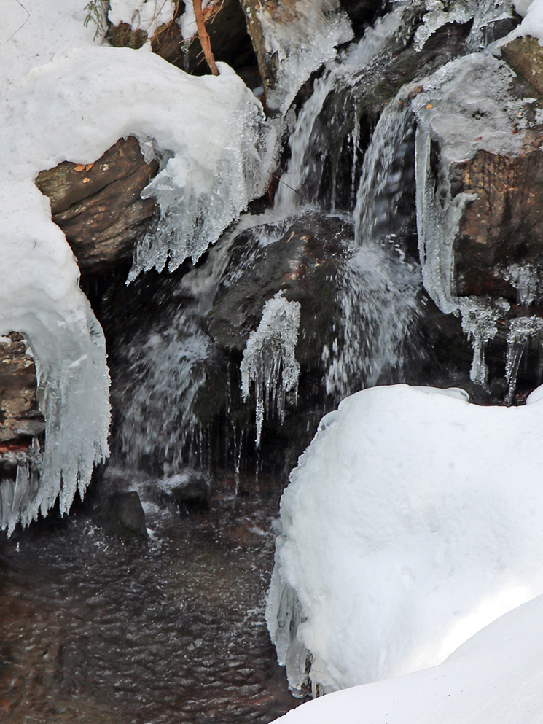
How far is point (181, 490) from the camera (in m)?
5.488
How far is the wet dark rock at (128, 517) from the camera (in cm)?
531.2
